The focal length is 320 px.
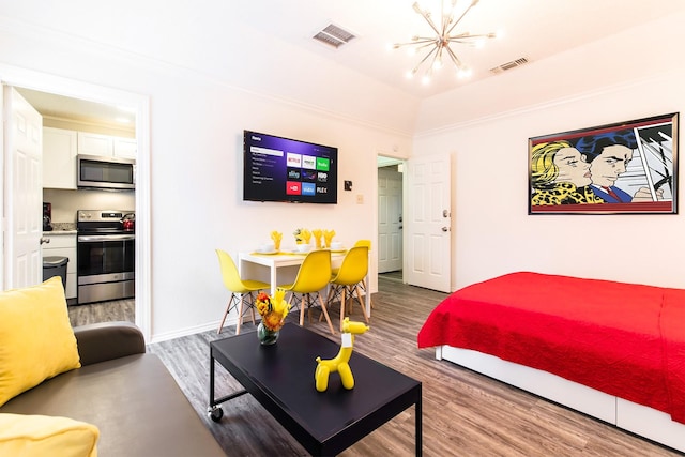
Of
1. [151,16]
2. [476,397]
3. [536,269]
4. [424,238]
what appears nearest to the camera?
[476,397]

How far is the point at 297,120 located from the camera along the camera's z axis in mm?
3900

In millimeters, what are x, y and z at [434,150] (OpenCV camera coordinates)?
(1465, -1251, 5121)

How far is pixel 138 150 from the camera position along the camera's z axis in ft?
9.29

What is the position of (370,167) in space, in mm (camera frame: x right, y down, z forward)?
(418, -899, 4715)

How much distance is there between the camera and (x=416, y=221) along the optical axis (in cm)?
521

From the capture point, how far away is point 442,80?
160 inches

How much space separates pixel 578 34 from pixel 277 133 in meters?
3.15

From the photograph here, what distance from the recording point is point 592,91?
11.8 feet

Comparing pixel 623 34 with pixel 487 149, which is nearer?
pixel 623 34

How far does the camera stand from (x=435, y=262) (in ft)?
16.2

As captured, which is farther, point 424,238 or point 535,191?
point 424,238

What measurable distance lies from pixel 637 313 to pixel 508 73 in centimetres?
296

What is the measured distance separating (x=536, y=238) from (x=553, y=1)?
8.38ft

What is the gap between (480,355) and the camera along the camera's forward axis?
91.8 inches

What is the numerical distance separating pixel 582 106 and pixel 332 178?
3.04 metres

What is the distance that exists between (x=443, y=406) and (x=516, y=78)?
370 centimetres

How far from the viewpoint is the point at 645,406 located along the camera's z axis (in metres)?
1.63

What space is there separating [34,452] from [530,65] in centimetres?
459

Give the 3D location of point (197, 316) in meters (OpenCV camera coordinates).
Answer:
(-1.45, 0.88, 3.20)

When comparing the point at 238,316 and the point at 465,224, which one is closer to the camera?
the point at 238,316

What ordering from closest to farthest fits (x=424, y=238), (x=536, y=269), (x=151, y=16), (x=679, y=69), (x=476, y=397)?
(x=476, y=397) < (x=151, y=16) < (x=679, y=69) < (x=536, y=269) < (x=424, y=238)

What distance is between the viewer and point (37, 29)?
235cm
